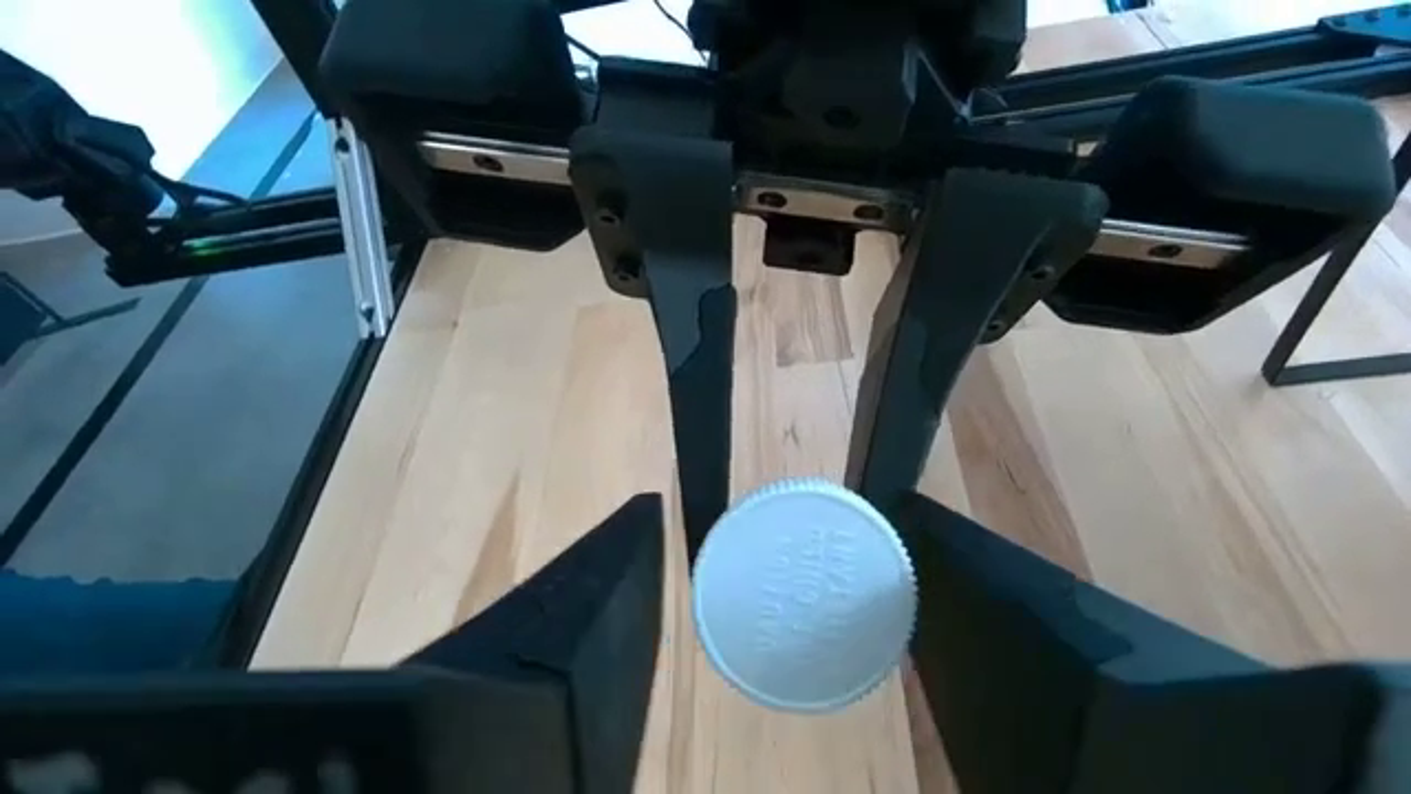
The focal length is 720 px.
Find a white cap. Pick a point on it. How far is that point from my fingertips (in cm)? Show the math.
Where the fingertips would meet: at (789, 518), depth ≈ 10.9 cm
White cap: at (801, 576), depth ≈ 9.5 cm
Ahead = object depth - fingertip depth = 9.5 - 10.9 = -1.4 cm
Right of the fingertips ≈ 0.0 cm
Down from the fingertips ≈ 0.5 cm
Distance = √(ahead² + right² + down²) = √((-1.4)² + 0.0² + 0.5²) = 1.5 cm
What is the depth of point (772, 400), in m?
0.400
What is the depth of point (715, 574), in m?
0.095
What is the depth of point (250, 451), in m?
1.596
